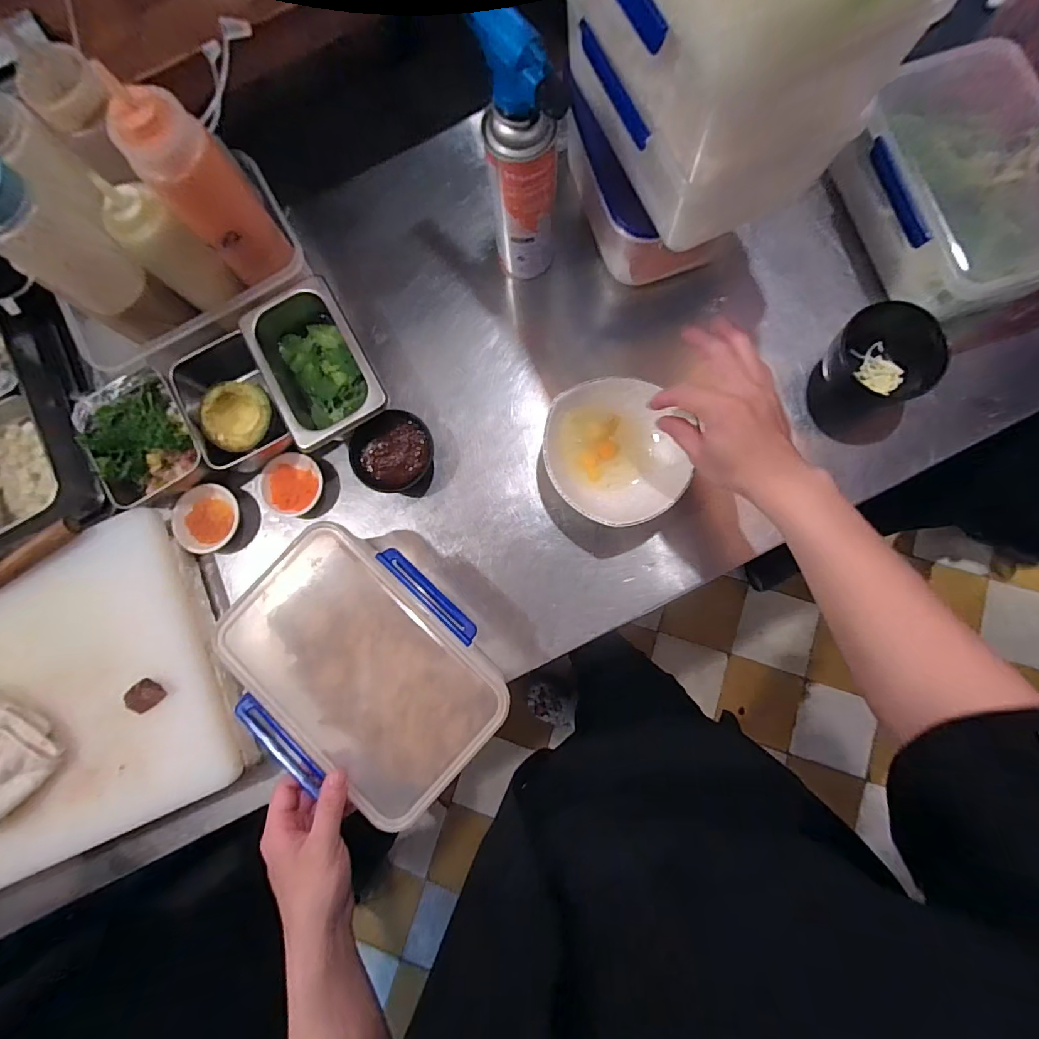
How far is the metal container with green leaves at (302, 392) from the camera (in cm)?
51.8
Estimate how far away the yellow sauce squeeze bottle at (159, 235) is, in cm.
45.0
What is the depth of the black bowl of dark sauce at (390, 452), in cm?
51.4
